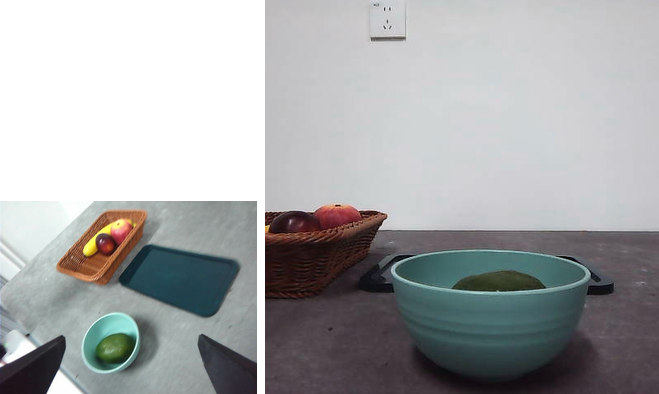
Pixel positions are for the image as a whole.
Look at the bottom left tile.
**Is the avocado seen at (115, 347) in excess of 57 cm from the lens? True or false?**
false

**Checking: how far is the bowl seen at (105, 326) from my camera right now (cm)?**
40.1 cm

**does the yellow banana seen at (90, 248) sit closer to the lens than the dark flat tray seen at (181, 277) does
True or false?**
false

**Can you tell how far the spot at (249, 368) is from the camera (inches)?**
3.1 in

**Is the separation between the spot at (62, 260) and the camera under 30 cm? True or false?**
false

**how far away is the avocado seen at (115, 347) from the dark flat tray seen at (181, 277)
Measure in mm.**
229 mm

